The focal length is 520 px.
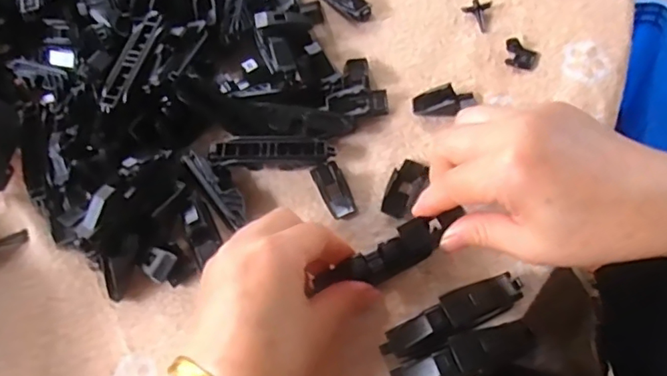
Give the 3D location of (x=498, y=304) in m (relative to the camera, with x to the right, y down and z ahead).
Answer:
(0.091, 0.064, 0.287)

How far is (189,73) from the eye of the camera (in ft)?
1.16

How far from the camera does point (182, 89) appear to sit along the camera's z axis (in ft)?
1.14

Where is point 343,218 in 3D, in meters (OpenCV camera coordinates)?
(0.007, 0.019, 0.327)

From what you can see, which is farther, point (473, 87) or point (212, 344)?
point (473, 87)

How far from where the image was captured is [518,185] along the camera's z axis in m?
0.23

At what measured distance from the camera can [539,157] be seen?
0.755 feet

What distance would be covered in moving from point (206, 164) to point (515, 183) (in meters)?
0.20

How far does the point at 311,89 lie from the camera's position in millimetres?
365

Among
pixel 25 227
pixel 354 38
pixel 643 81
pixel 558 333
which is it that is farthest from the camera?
pixel 643 81

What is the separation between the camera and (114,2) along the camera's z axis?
1.261 ft

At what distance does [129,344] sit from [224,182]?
115mm

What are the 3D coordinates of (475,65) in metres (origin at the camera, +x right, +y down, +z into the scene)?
(0.101, -0.087, 0.369)

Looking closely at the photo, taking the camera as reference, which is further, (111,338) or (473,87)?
(473,87)

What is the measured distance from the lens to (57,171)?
0.35 meters

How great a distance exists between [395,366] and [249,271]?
100mm

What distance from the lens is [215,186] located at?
335 mm

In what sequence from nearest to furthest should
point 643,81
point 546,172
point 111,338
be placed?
point 546,172, point 111,338, point 643,81

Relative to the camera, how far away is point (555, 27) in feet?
1.22

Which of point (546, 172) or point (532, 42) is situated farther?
point (532, 42)

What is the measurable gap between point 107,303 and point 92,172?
88 mm

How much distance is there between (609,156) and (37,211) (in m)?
0.35

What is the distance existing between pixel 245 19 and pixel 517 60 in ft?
0.66
